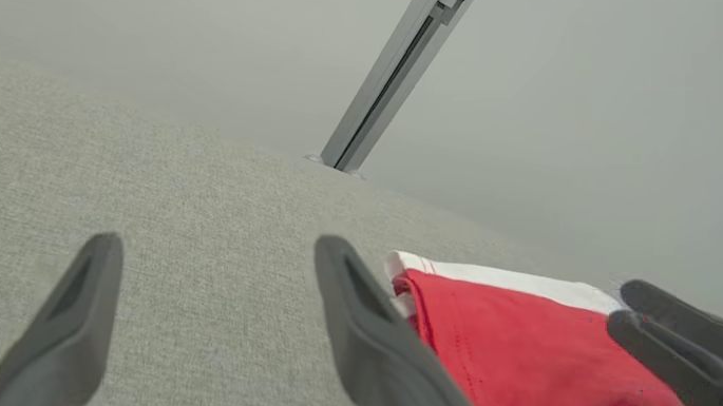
> If you measured straight from the point at column 626, row 213 to the point at column 138, row 400 with a ruler, what would you get? I need it in millimeters. Answer in JSON.
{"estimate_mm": 892}
> What depth does the camera see the point at column 556, row 45 at? I need it in millimeters. Answer in JSON.
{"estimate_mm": 743}
> What is the Euclidean distance between the point at column 608, row 372 and the point at column 512, row 295? I need it in millimeters. Answer in JSON.
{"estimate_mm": 50}
> How far back from the lens is the point at column 626, row 213? I need it in millimeters. Answer in JSON.
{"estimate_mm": 920}
> What's the 3D distance the point at column 77, row 161 to the point at column 556, row 45? I need it in millimeters. Answer in JSON.
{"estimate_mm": 651}
